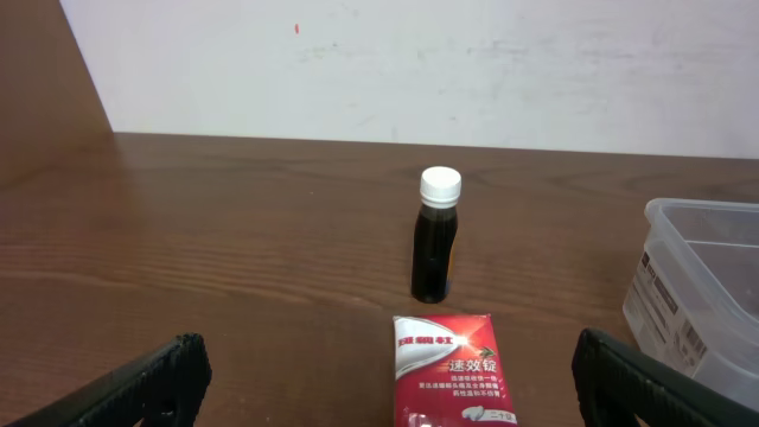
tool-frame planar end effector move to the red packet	right 0.041 meters; down 0.119 meters
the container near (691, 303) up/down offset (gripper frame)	down 0.076 meters
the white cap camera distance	0.281 meters
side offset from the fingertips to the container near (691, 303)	right 0.186 meters
